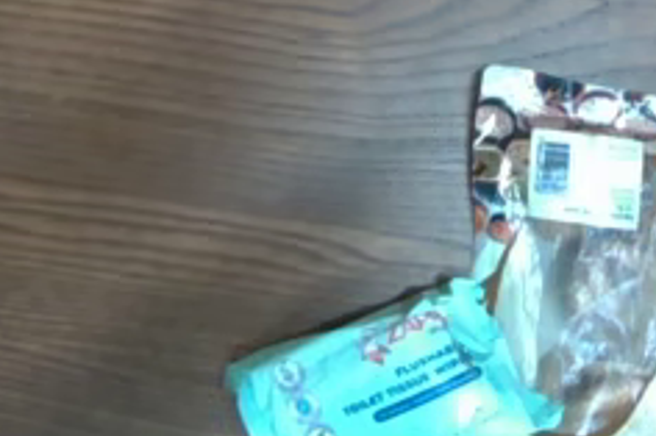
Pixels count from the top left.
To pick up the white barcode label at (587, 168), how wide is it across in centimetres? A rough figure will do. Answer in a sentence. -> Side to side, the width of the white barcode label at (587, 168) is about 5 cm.
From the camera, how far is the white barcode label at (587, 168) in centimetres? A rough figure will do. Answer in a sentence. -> The white barcode label at (587, 168) lies at roughly 40 cm from the camera.
